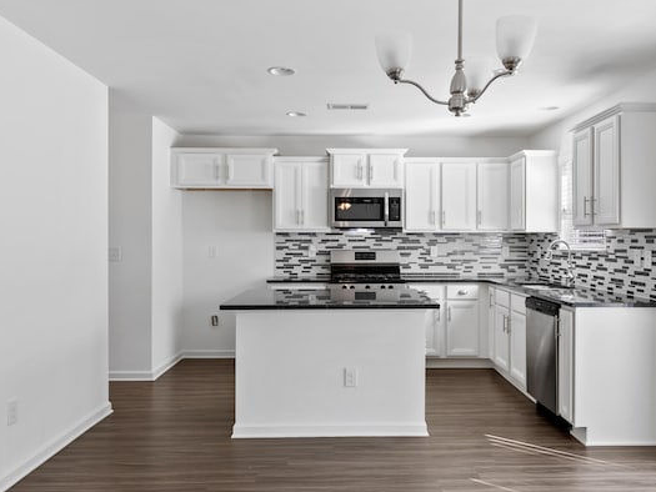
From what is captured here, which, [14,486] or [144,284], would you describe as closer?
[14,486]

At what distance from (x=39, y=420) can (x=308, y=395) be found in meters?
1.61

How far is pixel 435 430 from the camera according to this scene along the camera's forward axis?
363 centimetres

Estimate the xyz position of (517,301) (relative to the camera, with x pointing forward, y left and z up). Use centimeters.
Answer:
(455, -167, -49)

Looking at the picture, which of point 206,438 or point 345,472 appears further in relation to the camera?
point 206,438

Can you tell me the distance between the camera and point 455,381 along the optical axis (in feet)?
16.4

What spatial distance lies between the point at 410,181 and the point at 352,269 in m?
1.18

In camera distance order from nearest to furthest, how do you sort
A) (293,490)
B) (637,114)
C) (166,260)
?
(293,490)
(637,114)
(166,260)

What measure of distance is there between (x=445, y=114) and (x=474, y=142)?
1.32 m

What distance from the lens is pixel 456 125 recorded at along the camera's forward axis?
534 centimetres

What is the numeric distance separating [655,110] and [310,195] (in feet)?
10.9

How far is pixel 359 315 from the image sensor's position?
3573 millimetres

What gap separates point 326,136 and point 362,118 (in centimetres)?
100

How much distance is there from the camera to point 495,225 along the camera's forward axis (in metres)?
5.65

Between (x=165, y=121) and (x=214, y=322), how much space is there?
221 centimetres

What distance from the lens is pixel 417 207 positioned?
18.6 ft

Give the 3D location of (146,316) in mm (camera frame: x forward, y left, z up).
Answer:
(4992, 1676, -655)

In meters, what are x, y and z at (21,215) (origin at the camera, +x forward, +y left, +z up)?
(3.03, 1.70, 0.17)

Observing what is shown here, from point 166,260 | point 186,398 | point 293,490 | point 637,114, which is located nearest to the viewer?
point 293,490

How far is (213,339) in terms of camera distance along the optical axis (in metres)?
5.96

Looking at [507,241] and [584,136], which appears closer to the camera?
[584,136]

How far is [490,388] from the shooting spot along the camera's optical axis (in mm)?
4704

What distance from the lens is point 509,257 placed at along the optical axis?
6.01 metres
